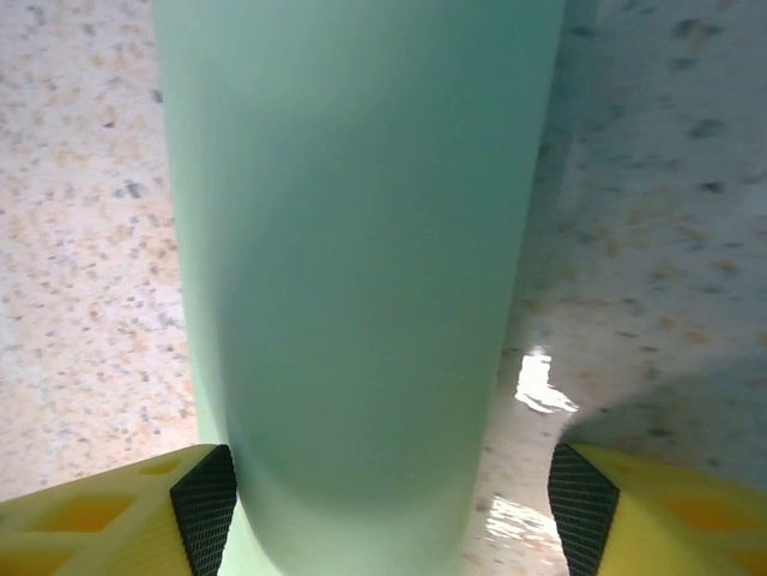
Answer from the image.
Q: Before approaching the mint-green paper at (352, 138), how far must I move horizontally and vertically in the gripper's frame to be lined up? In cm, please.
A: 0.6 cm left and 6.2 cm up
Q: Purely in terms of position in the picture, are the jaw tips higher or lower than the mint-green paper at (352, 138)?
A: Lower
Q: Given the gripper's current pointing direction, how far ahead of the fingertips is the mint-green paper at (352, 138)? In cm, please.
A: Approximately 0.5 cm
